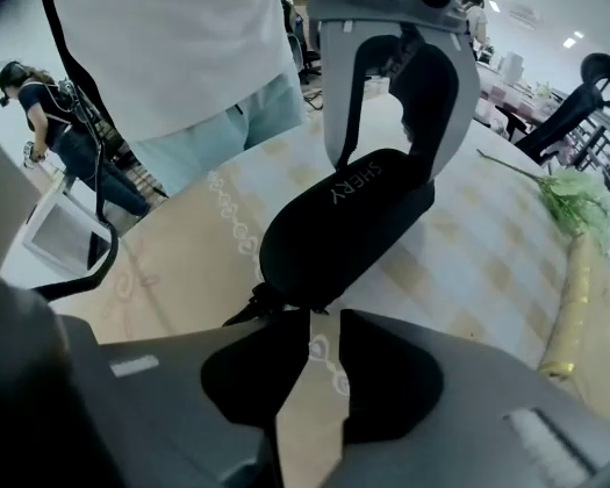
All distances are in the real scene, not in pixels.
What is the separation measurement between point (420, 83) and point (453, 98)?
0.031 m

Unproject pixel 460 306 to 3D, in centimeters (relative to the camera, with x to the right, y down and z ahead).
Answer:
(12.0, 5.3, 10.5)

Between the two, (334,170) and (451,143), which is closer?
(451,143)

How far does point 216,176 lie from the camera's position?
20.0 centimetres

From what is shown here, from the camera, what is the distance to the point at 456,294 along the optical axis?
0.357 ft

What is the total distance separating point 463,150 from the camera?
0.577 feet

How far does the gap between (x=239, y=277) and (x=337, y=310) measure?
8.1cm

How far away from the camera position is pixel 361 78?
6.6 centimetres

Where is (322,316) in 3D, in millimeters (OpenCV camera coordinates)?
(11, 52, 121)

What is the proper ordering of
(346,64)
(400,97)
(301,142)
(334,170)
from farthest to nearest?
(301,142)
(334,170)
(400,97)
(346,64)

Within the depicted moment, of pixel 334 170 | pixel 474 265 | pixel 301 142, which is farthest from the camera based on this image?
pixel 301 142

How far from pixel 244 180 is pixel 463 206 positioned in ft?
0.802

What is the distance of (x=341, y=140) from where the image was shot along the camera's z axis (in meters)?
0.085

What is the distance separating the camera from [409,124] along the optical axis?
93 millimetres

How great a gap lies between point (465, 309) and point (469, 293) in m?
0.015

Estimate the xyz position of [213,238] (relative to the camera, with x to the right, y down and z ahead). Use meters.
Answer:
(-0.088, -0.004, 0.161)

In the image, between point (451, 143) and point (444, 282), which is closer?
point (451, 143)

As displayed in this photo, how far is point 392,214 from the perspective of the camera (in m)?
0.097

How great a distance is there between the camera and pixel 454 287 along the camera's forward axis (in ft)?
0.366

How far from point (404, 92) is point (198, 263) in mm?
221

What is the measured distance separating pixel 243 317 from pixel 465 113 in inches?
8.01

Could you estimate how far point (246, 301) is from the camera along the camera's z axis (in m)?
0.133

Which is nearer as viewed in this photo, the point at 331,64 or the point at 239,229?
the point at 331,64
